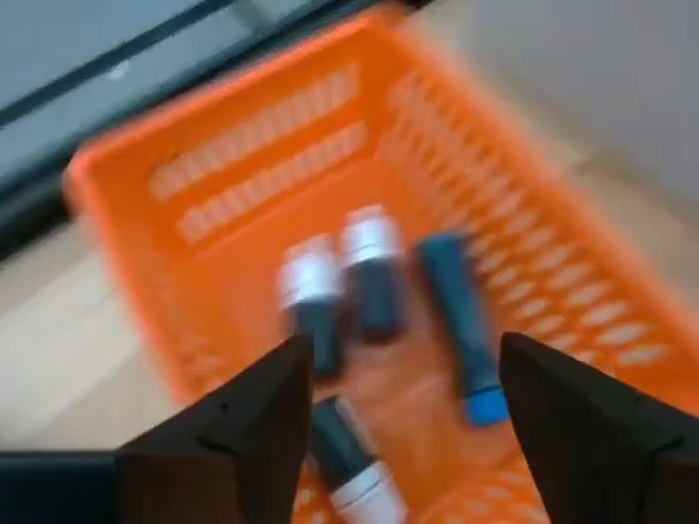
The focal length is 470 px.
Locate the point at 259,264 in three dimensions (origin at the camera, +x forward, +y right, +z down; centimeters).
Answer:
(17.6, -3.3, 0.1)

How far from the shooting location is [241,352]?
0.161 m

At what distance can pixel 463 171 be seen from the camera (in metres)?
0.156

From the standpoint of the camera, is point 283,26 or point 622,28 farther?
point 283,26

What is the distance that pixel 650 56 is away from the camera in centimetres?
15.5

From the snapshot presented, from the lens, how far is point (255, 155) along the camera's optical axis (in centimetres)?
16.3

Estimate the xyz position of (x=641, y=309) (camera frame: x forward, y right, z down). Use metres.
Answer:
(0.118, 0.075, 0.012)

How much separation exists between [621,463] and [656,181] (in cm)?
16.3

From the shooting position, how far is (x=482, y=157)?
0.143 metres

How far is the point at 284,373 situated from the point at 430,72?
4.16 inches

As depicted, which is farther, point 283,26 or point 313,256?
point 283,26

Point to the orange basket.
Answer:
(401, 249)

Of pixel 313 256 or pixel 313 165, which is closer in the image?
pixel 313 256

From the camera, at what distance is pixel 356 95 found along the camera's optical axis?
167mm

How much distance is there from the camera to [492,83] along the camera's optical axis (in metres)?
0.212

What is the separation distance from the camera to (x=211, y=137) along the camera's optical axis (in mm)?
150

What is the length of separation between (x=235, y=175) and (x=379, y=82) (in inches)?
2.35

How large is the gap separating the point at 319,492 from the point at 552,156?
158mm
